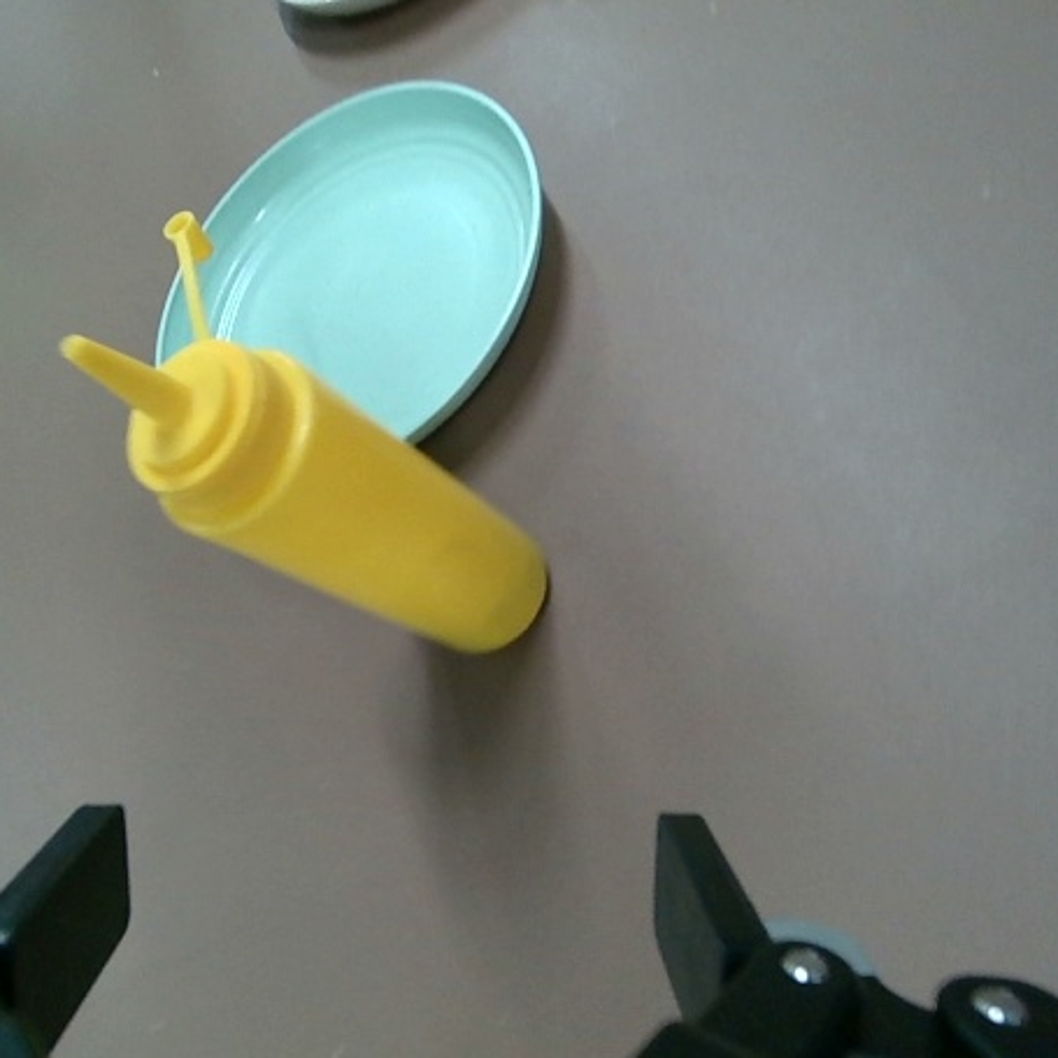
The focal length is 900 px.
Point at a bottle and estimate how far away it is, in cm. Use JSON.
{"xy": [254, 454], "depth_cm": 19.3}
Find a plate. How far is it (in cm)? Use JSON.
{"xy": [377, 242], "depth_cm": 41.1}
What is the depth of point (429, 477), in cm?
24.6
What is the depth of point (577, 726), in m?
0.288
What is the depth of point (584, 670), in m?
0.294
